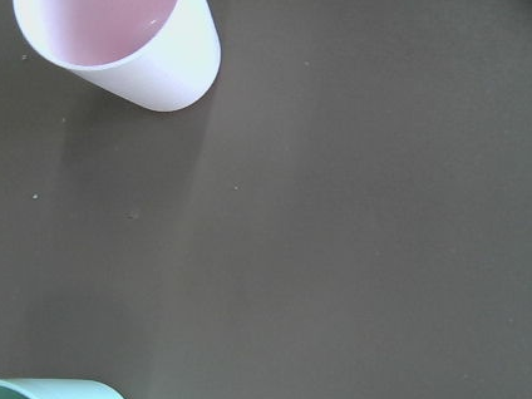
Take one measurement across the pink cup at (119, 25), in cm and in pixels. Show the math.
Actual size ≈ 8.8 cm
Edges: (18, 25), (215, 25)
Size in the image = 215 − 18 = 197 px
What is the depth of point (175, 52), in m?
0.25
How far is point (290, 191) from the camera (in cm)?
28.8
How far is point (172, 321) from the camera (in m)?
0.29
